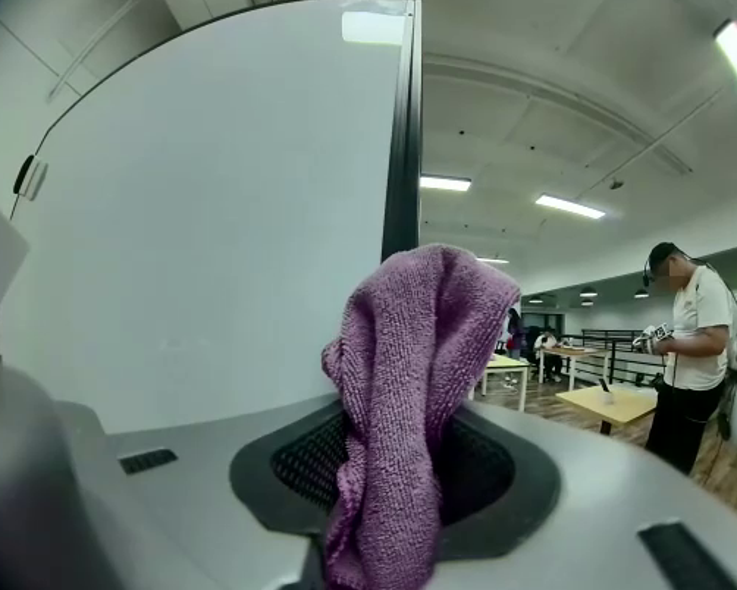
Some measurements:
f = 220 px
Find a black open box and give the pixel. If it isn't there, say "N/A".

N/A

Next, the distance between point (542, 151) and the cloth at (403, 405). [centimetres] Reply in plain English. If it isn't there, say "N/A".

Roughly 374.7 cm.

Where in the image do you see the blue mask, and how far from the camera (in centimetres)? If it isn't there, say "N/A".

N/A

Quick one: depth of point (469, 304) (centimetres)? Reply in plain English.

8.2 cm from the camera.

